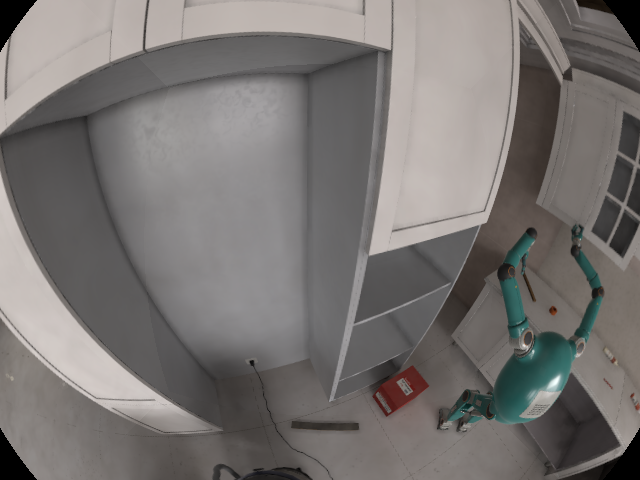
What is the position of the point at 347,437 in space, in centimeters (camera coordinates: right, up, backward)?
(20.0, -144.0, -117.4)

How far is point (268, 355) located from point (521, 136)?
2706 mm

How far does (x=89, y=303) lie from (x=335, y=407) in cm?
169.3

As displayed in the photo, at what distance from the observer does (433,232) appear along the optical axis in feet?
1.975

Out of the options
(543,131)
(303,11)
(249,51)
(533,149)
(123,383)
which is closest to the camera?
(303,11)

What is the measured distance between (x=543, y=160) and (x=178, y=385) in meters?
2.888

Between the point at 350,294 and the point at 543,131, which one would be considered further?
the point at 543,131

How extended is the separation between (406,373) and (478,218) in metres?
1.247

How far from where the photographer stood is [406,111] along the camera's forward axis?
0.366 metres

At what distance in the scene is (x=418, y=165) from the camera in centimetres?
45.9

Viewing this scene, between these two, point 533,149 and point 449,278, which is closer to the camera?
point 449,278

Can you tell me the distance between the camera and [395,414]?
4.280 ft

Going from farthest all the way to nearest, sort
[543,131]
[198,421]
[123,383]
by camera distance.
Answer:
[543,131] > [198,421] > [123,383]

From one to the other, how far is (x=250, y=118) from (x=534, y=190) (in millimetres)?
2137

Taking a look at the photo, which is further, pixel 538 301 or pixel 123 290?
pixel 538 301

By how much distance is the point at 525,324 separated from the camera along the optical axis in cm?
62.9

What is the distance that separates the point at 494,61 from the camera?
0.354m

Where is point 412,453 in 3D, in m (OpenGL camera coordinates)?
(0.679, -1.568, -1.003)

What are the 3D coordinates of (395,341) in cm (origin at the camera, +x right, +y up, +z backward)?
(50.5, -67.9, -133.3)

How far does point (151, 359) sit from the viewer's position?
64.4 cm

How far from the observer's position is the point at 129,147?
1.656 ft

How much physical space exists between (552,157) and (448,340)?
6.192 feet

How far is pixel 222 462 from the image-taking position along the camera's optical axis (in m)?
0.913
